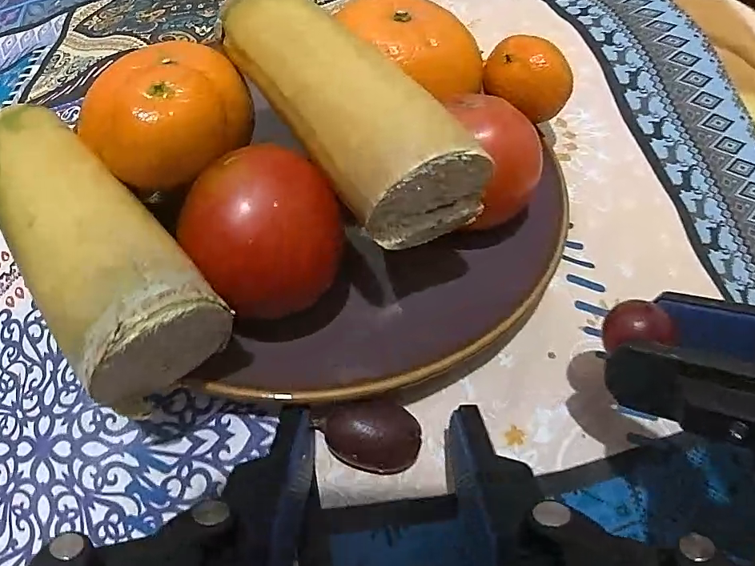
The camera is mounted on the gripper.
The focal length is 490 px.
**Question:** open gripper how much for the small dark purple fruit at <367, 435>?
**Answer:** 0.025 meters

**Question:** What distance separates the dark brown plate from the camera?
**Answer:** 0.145 meters

